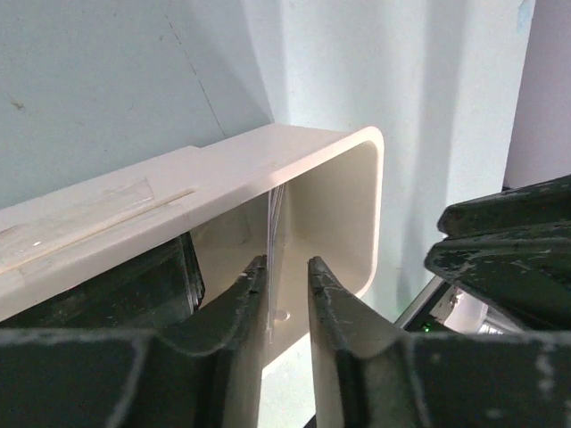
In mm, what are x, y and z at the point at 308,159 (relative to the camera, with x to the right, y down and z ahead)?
(9, -21, 145)

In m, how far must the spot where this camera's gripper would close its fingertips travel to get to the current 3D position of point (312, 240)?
0.085

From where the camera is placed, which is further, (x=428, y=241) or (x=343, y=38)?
(x=428, y=241)

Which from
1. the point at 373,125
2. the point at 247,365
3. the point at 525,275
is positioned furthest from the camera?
the point at 373,125

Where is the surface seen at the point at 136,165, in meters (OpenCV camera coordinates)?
(-0.062, -0.020, 0.160)

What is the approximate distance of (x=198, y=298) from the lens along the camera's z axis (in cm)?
16.6

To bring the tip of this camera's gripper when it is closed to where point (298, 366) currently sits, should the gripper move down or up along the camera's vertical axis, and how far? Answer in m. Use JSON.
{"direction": "down", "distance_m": 0.107}

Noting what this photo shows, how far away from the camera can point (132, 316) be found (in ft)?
0.471

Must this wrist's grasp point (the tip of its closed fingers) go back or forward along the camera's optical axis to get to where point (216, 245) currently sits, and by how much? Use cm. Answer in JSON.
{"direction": "forward", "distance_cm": 5.4}

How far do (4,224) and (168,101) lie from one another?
7.7 cm

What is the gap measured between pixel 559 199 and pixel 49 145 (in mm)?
174

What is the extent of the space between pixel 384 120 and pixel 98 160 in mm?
207

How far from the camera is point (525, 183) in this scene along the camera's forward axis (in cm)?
60.2

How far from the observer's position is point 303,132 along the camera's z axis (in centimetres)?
18.0

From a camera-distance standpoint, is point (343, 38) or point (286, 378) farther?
point (286, 378)

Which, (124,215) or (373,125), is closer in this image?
(124,215)

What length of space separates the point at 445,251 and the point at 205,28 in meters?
0.133

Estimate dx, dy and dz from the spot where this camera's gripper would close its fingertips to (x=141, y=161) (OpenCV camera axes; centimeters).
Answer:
(-6.2, -4.1, 1.5)

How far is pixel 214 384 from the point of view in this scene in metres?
0.052

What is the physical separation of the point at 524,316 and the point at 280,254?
13.5 centimetres

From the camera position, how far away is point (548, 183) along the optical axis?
0.410 feet

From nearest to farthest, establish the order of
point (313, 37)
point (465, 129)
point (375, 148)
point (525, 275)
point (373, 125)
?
1. point (525, 275)
2. point (375, 148)
3. point (313, 37)
4. point (373, 125)
5. point (465, 129)

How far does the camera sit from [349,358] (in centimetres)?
4.9

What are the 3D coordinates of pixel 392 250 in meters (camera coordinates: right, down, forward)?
(0.105, 0.035, 0.375)

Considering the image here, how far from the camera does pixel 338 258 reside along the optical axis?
22.1 cm

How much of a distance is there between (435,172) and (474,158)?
0.099 metres

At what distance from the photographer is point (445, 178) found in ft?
1.345
